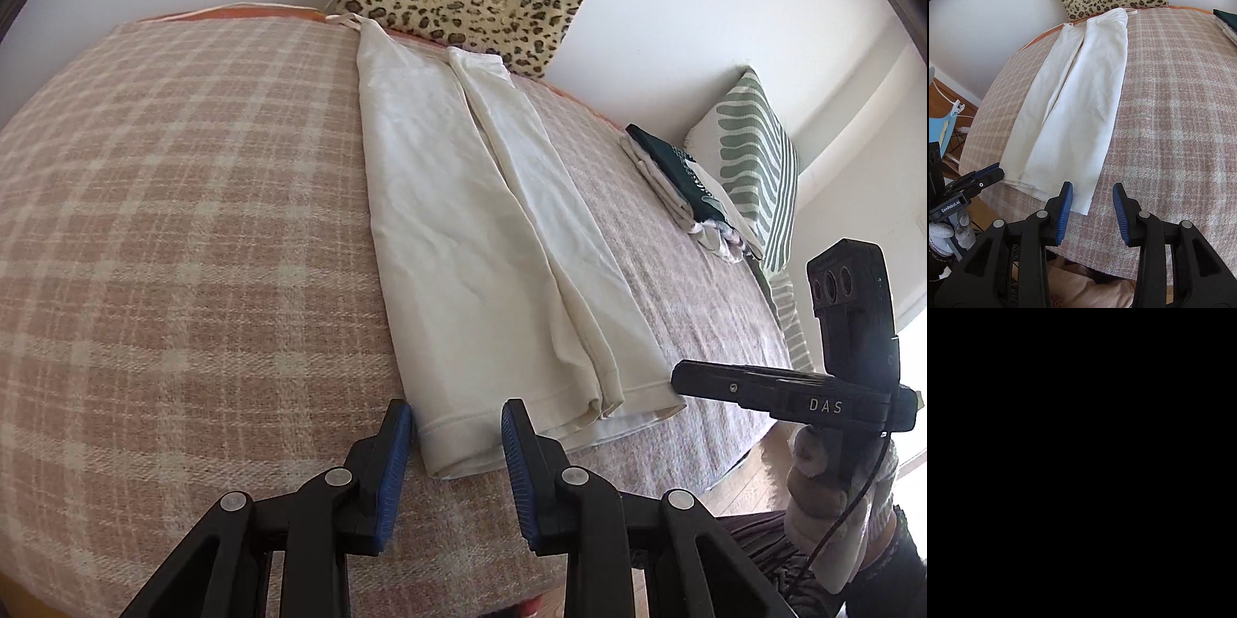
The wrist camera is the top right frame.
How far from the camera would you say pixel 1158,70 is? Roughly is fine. Approx. 15 centimetres
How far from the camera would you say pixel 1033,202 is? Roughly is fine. Approx. 17 centimetres
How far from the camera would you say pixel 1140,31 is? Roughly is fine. Approx. 20 centimetres
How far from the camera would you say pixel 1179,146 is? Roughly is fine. Approx. 12 centimetres
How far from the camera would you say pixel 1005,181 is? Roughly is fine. Approx. 20 centimetres
